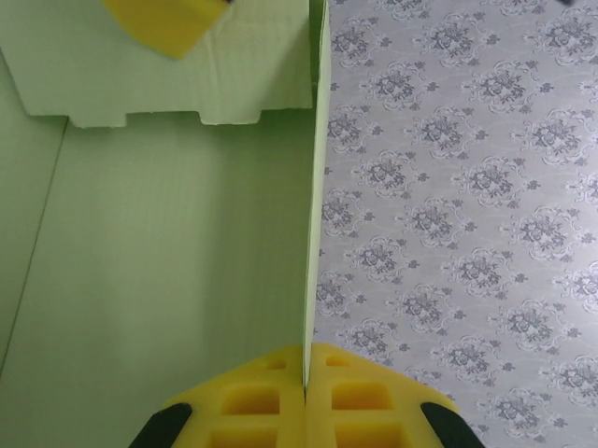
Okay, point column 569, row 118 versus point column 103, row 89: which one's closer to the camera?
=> point column 103, row 89
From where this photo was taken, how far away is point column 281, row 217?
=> approximately 137 mm
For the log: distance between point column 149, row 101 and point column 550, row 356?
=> approximately 534 mm
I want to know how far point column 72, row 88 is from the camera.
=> approximately 116 mm
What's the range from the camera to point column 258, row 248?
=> approximately 136 mm
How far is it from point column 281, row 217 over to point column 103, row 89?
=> approximately 73 mm
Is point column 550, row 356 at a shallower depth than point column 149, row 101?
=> no
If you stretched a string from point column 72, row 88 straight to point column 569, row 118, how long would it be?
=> approximately 512 mm
